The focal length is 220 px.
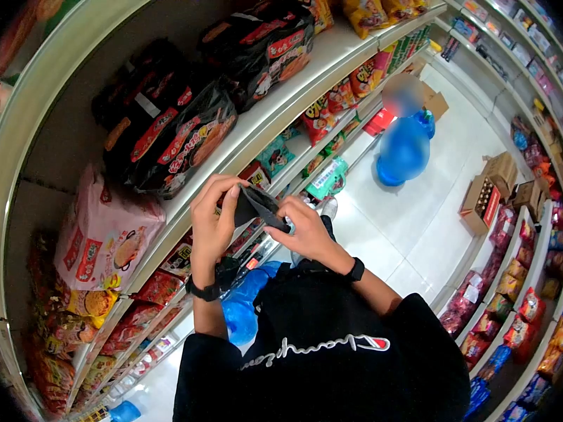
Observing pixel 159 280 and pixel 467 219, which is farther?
pixel 467 219

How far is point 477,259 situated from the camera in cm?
92.2

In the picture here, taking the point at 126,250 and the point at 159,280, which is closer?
the point at 126,250

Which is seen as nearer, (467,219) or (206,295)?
(206,295)

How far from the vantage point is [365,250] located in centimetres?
129.3

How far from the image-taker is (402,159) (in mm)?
1088

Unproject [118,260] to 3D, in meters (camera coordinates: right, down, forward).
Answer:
(-0.282, 0.087, 0.287)

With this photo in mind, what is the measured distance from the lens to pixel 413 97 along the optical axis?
3.697 ft

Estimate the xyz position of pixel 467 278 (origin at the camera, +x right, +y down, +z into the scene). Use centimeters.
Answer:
(115.7, 42.2, 91.0)

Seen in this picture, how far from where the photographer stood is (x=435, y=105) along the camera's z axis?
1.107 m

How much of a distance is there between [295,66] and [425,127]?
100.3 centimetres

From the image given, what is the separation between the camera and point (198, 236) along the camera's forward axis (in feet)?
0.931

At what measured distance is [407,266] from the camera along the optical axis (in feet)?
3.898

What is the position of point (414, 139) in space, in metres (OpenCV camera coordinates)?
(0.749, -0.400, 0.993)

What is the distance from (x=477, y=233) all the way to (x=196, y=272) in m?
1.633

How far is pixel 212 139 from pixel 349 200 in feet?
3.963

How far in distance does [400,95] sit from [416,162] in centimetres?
51.2

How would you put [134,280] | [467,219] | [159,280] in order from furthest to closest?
[467,219]
[159,280]
[134,280]

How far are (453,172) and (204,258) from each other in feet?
5.612

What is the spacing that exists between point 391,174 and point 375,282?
3.322 ft

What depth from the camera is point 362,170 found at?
1351 mm

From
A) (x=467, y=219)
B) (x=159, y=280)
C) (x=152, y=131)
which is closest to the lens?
(x=152, y=131)

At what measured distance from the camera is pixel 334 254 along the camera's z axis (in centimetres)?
37.3
